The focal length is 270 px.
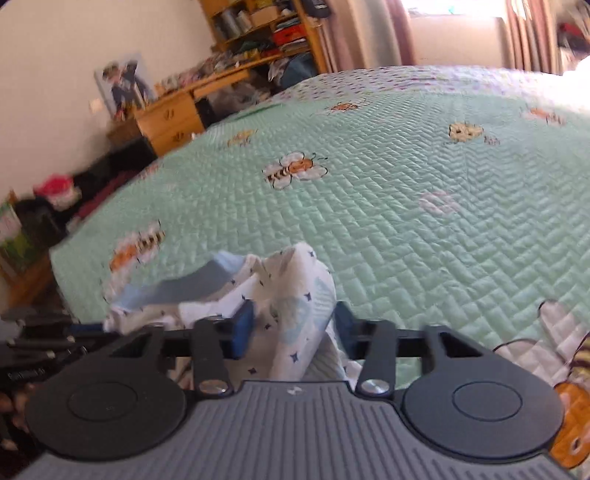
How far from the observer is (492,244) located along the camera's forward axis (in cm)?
21.7

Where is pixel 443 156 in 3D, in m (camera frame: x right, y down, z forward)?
(0.232, -0.131, 0.373)

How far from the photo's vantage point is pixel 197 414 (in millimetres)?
46

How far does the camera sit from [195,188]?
21.66 inches

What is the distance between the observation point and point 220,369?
6.3 cm

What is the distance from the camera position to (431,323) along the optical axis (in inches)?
7.18

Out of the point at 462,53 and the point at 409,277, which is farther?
the point at 462,53

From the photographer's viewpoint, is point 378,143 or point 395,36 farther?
point 395,36

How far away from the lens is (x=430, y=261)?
225 millimetres

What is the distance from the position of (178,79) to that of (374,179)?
223.6cm

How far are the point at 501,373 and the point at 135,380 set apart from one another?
0.092 m

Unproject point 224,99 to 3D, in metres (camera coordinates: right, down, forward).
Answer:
(-0.631, -1.244, 2.151)

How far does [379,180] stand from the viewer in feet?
1.205

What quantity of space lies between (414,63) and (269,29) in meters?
1.274

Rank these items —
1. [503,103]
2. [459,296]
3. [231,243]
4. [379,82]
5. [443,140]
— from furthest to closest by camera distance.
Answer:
[379,82]
[503,103]
[443,140]
[231,243]
[459,296]

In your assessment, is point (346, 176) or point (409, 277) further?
point (346, 176)

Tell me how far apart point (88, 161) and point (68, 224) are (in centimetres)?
62.8

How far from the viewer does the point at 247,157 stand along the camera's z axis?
59.4cm

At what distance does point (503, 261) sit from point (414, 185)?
0.547 feet

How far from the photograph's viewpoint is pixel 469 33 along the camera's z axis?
1410 mm

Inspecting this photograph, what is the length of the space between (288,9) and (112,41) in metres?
1.446

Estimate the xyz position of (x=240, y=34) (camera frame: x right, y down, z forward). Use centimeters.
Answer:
(-50.3, -187.2, 195.5)

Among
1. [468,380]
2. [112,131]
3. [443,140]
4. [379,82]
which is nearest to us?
[468,380]
